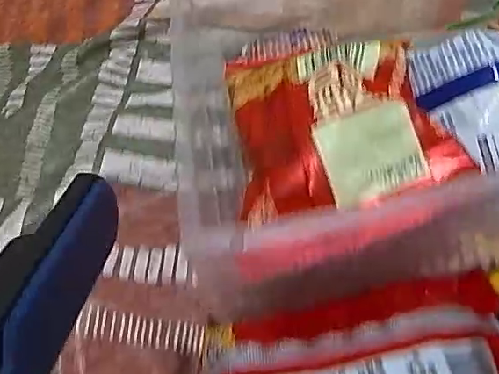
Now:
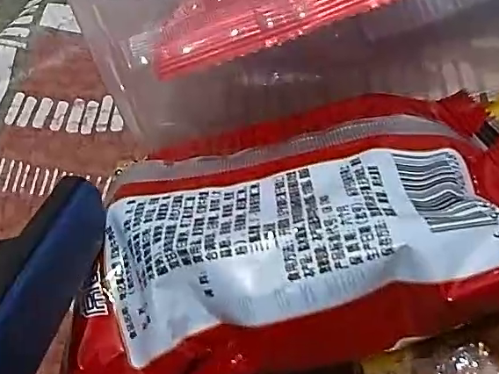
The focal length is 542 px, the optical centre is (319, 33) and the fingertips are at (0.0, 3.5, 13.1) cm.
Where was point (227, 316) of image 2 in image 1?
out of view
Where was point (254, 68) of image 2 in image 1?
[320, 269]
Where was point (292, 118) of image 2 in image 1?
[354, 300]
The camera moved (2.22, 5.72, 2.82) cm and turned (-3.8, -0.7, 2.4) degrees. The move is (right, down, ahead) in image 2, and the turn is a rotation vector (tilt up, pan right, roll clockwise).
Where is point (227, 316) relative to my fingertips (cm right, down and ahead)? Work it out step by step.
Match in image 1: out of view, so can't triangulate
Depth by eye ≈ 8.7 cm
Right of the camera ≈ -1.6 cm
Down from the camera ≈ 5.1 cm
Offset = (right, down, depth) - fingertips = (-1.6, 5.1, 8.7) - (0.0, 3.5, 13.1) = (-1.6, 1.6, -4.4) cm
If I closed now, would that point be between the fingertips? maybe
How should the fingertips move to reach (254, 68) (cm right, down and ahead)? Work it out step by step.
Match in image 1: (320, 269)
Lens distortion: too large to triangulate
Depth by eye ≈ 14.3 cm
Right of the camera = (x - centre x) * depth / focal length = (254 - 319) * 14.3 / 542 = -1.7 cm
Down from the camera = (y - centre y) * depth / focal length = (68 - 33) * 14.3 / 542 = 0.9 cm
Offset = (right, down, depth) - fingertips = (-1.7, 0.9, 14.3) - (0.0, 3.5, 13.1) = (-1.7, -2.6, 1.2) cm
If I closed now, would that point be between the fingertips? no
